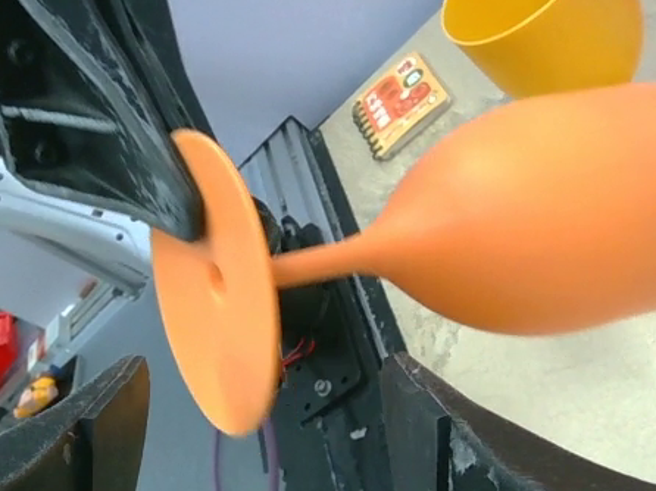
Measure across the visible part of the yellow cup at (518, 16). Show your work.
Physical size ~ 9.4 cm
Edges: (441, 16), (642, 16)
Size in pixels = 642 - 441 = 201 px
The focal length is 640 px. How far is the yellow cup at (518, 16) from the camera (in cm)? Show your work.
Distance from the camera = focal length * physical size / size in pixels = 640 * 9.4 / 201 = 29.9 cm
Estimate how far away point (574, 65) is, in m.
0.304
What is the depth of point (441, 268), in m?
0.177
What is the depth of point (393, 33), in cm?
69.6
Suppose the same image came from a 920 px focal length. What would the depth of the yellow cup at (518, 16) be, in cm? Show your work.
Distance from the camera = focal length * physical size / size in pixels = 920 * 9.4 / 201 = 43.0 cm
